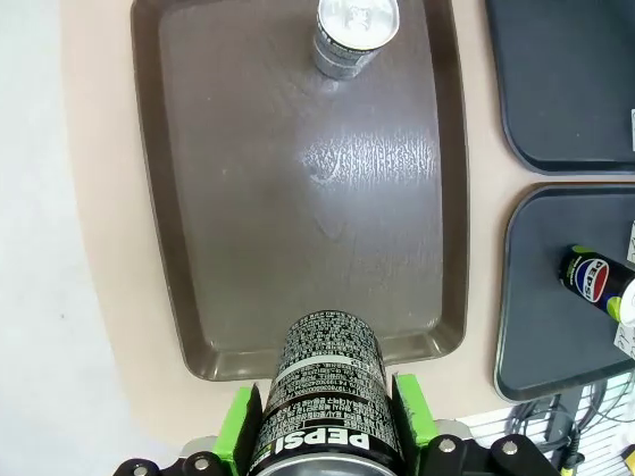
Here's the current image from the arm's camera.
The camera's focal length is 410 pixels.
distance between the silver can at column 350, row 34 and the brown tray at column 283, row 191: 0.170 m
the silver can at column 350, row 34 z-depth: 0.224 m
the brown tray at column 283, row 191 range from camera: 0.371 m
